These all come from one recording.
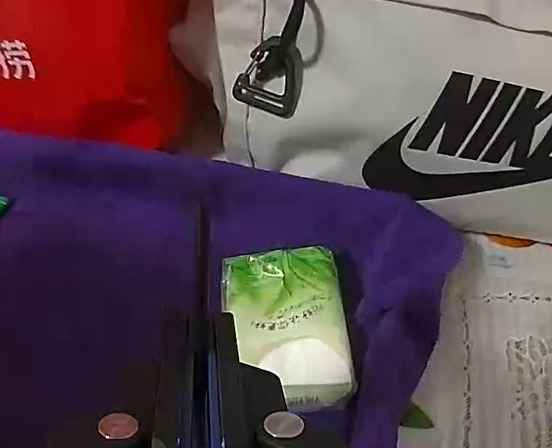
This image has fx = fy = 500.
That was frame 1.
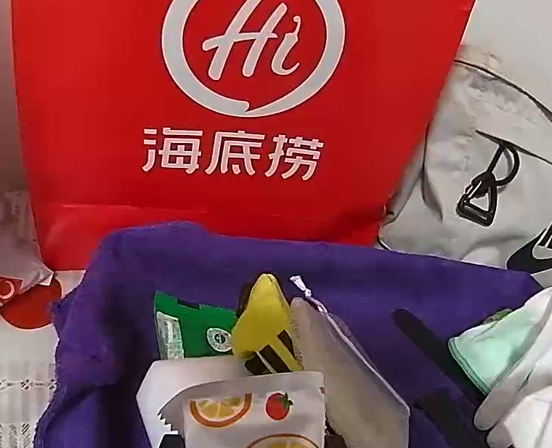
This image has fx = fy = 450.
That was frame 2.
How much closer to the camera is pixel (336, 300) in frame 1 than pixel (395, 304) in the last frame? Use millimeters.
82 millimetres

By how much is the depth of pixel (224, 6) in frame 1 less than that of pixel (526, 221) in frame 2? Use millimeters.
69 millimetres

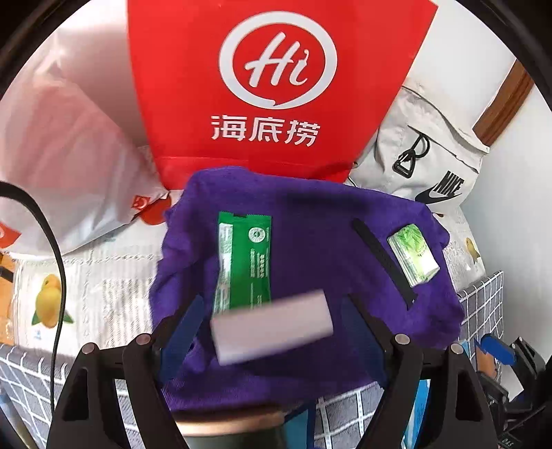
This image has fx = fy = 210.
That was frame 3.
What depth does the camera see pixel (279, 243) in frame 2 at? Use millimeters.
274 millimetres

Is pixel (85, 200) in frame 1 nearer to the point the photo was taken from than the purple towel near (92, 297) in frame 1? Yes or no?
No

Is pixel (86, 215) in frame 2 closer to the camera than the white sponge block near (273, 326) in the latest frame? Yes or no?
No

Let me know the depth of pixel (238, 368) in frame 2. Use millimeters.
182 millimetres

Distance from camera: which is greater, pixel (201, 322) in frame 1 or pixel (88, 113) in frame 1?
Pixel (88, 113) in frame 1

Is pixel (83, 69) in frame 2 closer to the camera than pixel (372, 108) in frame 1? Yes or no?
Yes

